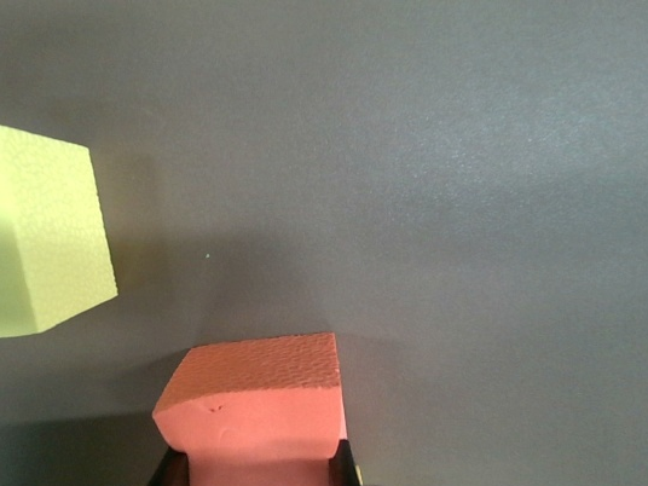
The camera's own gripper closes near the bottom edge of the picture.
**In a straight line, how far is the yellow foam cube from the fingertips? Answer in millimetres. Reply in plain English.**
From the fingertips, the distance to the yellow foam cube comes to 104 mm.

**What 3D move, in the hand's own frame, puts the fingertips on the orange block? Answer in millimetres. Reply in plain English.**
To land the fingertips on the orange block, translate the gripper 1 mm to the left, 29 mm up and 24 mm back.

